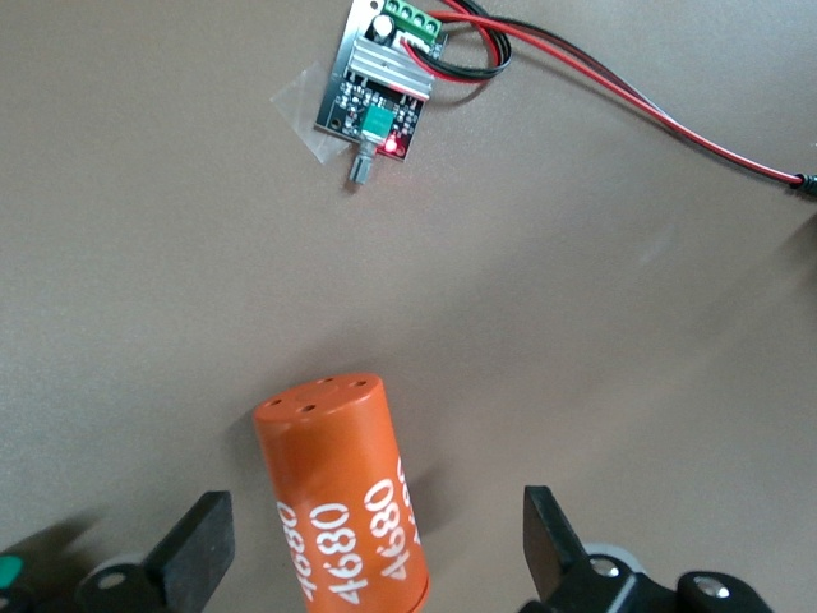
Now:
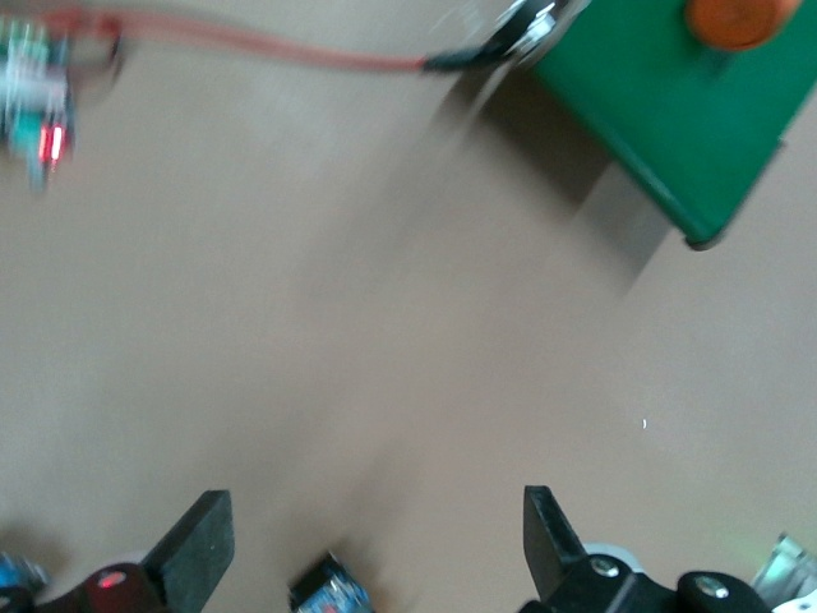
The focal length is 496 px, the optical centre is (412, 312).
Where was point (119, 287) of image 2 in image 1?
[386, 333]
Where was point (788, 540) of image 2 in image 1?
out of view
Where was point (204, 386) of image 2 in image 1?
[431, 486]
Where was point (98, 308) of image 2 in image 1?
[354, 350]
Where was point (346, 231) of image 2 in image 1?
[651, 346]
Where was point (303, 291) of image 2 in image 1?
[580, 403]
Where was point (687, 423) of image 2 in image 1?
out of view
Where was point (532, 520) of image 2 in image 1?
on the gripper
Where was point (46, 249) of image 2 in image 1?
[327, 260]
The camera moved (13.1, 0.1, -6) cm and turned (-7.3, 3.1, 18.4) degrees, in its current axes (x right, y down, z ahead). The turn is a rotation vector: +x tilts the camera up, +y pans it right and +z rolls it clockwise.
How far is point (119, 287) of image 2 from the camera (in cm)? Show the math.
Match in image 1: (386, 333)
Lens distortion: small
Corrected for the turn = (386, 333) rotated by (7.3, -3.1, -18.4) degrees = (357, 282)
Shift in x = 357 - 119 = 238 px
Pixels from centre = 357 - 412 = -55 px
Depth = (focal length × move right - pixels from centre × move ahead) / shift = (496 × 13.1 - (-55) × (-6)) / 238 = (6497.6 - 330) / 238 = 6167.6 / 238 = 25.9 cm
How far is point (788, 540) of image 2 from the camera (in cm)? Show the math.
Match in image 1: out of view, so can't triangulate
Depth by eye ≈ 45.1 cm
